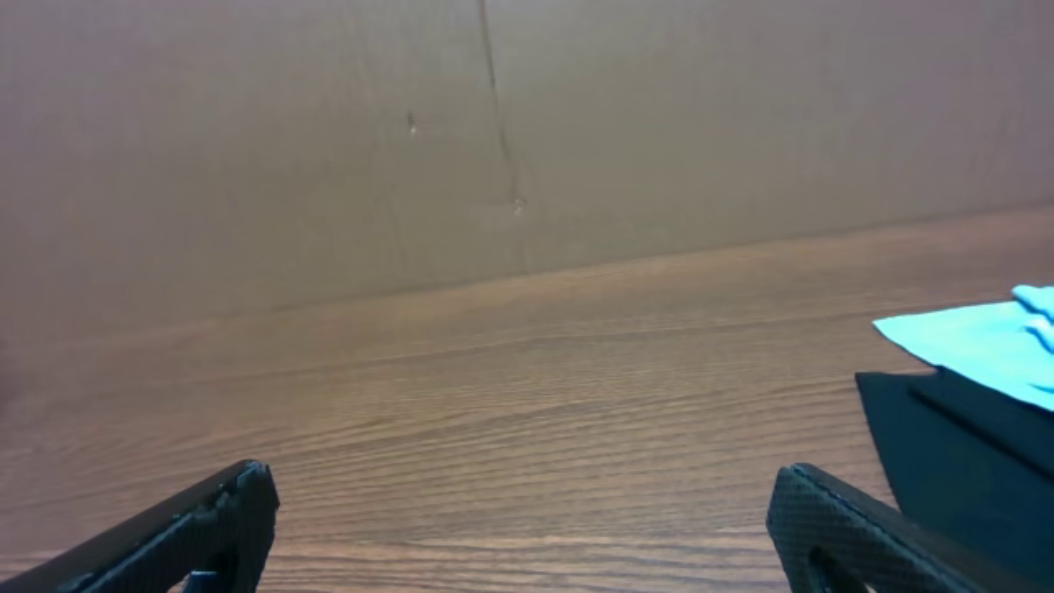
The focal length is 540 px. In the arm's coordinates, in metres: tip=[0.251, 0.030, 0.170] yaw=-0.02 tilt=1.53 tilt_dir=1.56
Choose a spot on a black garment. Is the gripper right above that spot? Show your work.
Black garment: pixel (964, 442)
Going straight down, the gripper lands: below the picture
Offset right in the picture ≈ 0.218 m
Offset up in the picture ≈ 0.163 m
Picture right, in the arm's axes = (cos(yaw), sin(yaw)) = (cos(-0.02), sin(-0.02)) = (1.000, -0.020)
Picture up, in the arm's axes = (-sin(yaw), cos(yaw)) = (0.020, 1.000)
Move = offset right × picture right + offset up × picture up = 0.218 × (1.000, -0.020) + 0.163 × (0.020, 1.000) = (0.221, 0.159) m
Goal = tip + move = (0.251, 0.030) + (0.221, 0.159) = (0.472, 0.189) m
Distance to move = √(0.221² + 0.159²) = 0.272 m
Lined up (within 0.02 m)? 0.272 ≥ 0.02, so no
